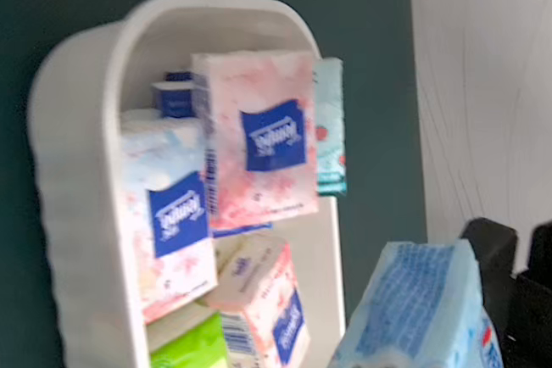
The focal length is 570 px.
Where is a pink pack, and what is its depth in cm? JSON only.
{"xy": [256, 89], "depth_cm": 24.8}
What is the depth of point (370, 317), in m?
0.117
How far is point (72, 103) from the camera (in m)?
0.219
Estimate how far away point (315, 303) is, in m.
0.365
